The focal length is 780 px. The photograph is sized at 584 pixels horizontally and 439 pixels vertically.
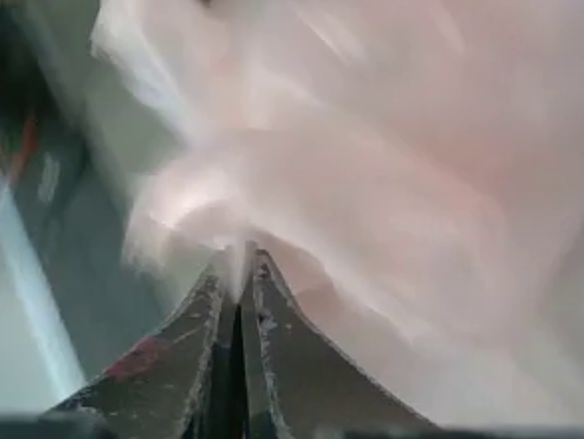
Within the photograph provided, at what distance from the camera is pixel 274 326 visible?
106 mm

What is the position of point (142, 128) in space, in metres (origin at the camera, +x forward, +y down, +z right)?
(0.587, -0.069, -0.114)

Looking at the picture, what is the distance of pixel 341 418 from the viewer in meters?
0.078

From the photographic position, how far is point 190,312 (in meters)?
0.112

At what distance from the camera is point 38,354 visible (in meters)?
0.640

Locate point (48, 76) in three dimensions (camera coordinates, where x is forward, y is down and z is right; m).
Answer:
(0.647, -0.121, -0.206)

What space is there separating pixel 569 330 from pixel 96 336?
0.356 metres

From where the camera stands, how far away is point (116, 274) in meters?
0.592

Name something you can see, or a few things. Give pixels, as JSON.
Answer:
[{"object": "pink film", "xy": [463, 92]}]

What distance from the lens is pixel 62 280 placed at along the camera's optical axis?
62.8cm

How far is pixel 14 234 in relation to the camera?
667mm

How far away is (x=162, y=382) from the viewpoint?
0.087 metres
